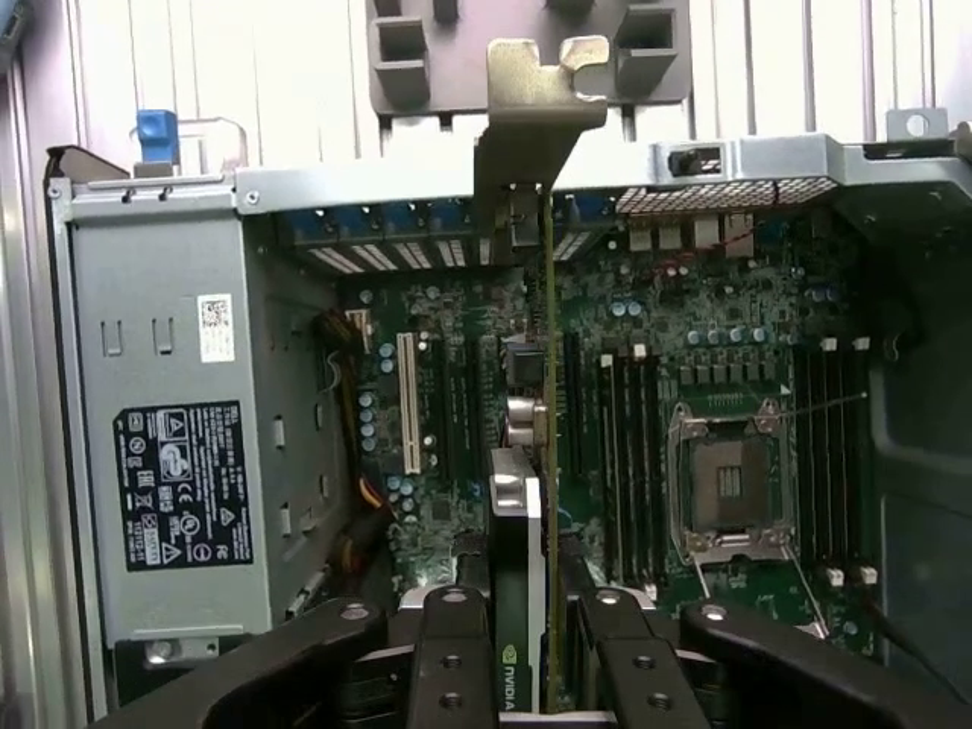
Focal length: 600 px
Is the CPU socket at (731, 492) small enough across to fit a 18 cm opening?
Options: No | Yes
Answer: Yes
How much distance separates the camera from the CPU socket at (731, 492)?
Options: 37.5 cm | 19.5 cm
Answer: 37.5 cm
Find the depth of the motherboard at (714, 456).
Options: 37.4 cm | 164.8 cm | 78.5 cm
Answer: 37.4 cm
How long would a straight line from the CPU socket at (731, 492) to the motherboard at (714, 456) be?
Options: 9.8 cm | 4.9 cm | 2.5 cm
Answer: 2.5 cm
